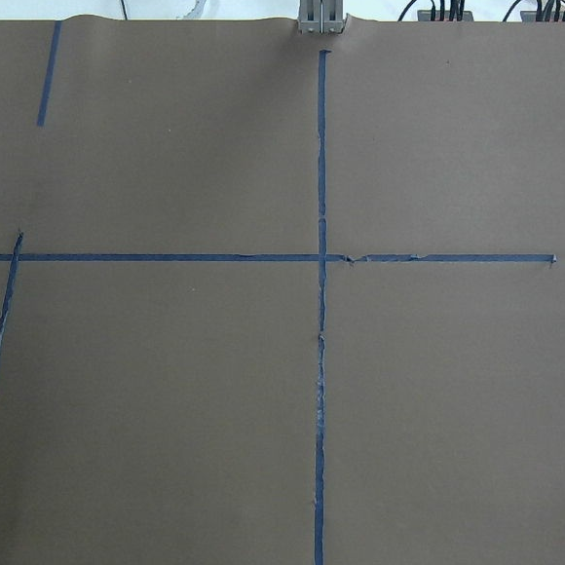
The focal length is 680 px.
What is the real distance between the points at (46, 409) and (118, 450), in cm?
10.6
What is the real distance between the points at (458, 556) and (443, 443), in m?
0.130
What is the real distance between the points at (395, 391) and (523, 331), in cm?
18.5
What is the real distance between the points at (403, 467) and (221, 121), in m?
0.554
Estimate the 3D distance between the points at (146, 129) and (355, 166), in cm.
30.5
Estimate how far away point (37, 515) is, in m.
0.776
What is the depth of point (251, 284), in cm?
88.6
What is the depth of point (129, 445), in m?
0.809
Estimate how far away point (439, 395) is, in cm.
83.1
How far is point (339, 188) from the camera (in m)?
0.937
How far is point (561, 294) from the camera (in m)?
0.884
